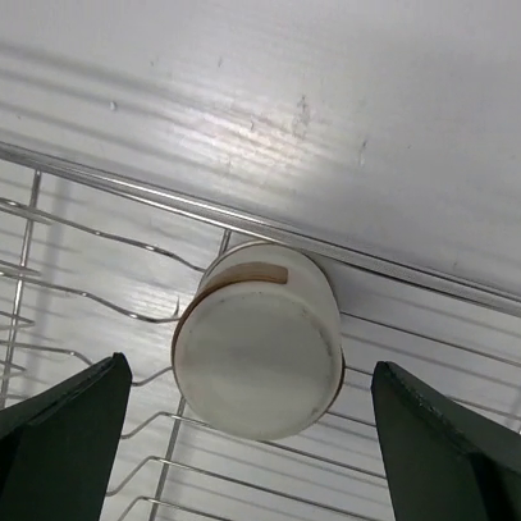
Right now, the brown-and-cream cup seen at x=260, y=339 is 3.9 cm from the gripper tips.
